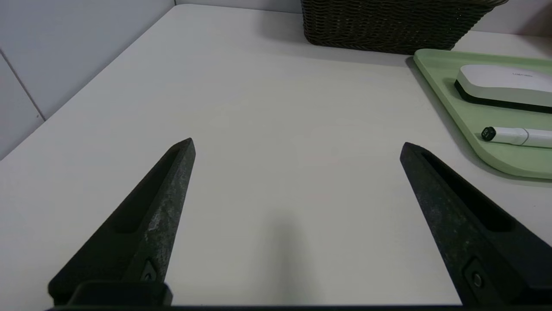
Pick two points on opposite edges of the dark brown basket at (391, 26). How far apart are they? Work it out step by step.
Real size ≈ 24.1 cm
Opposite edges: (303, 27), (472, 27)
Apparent size = 472 - 303 = 169 px
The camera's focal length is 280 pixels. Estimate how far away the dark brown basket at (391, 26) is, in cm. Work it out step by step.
Distance = focal length * real size / apparent size = 280 * 24.1 / 169 = 39.9 cm
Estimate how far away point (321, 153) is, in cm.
26.3
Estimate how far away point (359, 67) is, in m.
0.402
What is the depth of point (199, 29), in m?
0.474
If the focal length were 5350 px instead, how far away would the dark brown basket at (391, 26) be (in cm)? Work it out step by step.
Distance = focal length * real size / apparent size = 5350 * 24.1 / 169 = 762.9 cm
